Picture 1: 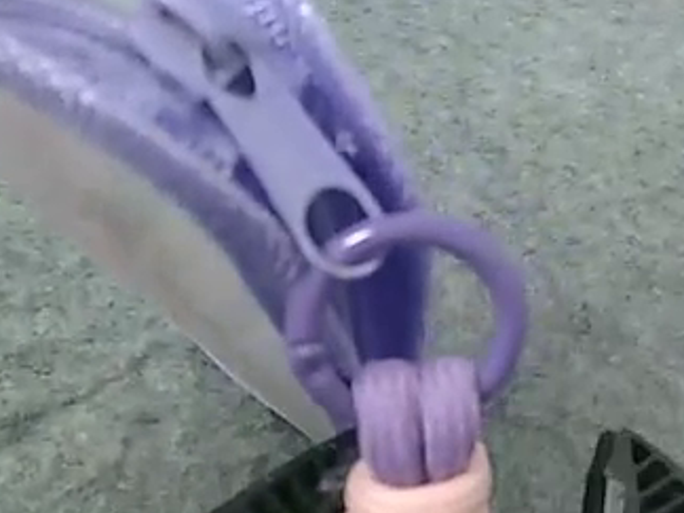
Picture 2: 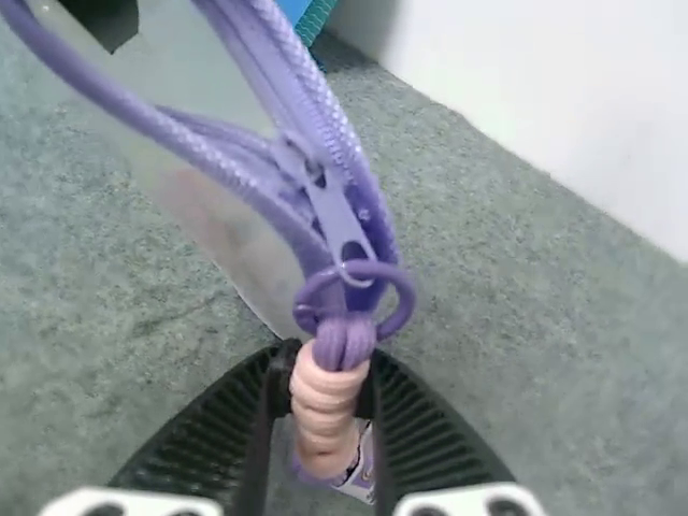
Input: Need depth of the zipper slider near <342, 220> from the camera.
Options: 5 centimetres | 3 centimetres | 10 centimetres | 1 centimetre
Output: 10 centimetres
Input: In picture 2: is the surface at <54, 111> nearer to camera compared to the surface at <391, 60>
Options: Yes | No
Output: Yes
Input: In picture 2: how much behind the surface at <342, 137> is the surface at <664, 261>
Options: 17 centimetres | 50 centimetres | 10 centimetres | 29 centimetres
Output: 29 centimetres
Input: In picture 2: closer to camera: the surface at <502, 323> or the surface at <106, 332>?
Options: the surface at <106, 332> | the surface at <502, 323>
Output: the surface at <106, 332>
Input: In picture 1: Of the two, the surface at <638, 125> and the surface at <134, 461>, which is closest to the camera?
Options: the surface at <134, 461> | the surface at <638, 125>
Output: the surface at <134, 461>
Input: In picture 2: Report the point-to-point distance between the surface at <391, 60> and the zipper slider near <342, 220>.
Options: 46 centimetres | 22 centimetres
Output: 46 centimetres
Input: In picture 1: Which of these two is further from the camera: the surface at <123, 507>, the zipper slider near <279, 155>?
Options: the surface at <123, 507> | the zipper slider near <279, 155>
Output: the surface at <123, 507>
